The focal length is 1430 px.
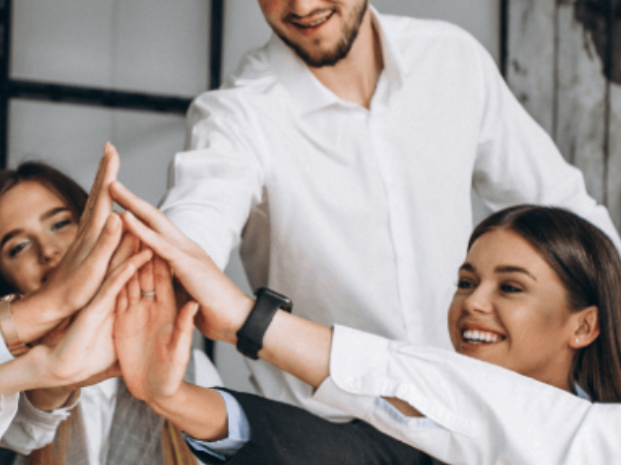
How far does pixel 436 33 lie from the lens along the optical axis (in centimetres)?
276

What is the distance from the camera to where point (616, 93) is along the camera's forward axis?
147 inches

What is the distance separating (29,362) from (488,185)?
4.33 ft

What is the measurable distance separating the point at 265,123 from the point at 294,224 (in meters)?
0.19

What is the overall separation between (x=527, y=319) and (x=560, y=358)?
0.08m

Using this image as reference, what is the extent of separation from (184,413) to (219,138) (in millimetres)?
793

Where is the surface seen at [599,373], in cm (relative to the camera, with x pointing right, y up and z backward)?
(45, -22, -235)

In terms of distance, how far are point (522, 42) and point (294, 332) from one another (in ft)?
7.70

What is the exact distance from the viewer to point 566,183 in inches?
111

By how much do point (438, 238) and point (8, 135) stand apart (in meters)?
1.74

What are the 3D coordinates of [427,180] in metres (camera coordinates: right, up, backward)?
(0.21, 0.10, -2.71)

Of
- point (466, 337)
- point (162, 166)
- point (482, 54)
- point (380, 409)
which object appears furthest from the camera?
point (162, 166)

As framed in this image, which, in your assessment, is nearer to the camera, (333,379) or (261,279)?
(333,379)

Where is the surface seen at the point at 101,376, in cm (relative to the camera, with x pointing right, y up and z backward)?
(-28, -19, -189)

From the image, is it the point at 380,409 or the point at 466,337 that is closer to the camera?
the point at 380,409

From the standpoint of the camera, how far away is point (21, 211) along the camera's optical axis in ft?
8.20

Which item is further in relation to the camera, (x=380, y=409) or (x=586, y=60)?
(x=586, y=60)

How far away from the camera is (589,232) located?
7.84 ft

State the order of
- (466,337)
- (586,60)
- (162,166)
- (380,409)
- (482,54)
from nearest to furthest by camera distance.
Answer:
(380,409) → (466,337) → (482,54) → (586,60) → (162,166)

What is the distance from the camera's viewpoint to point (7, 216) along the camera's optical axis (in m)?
2.51

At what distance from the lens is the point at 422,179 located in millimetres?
2707

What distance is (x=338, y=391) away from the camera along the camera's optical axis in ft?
5.46

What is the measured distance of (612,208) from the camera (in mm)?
3744
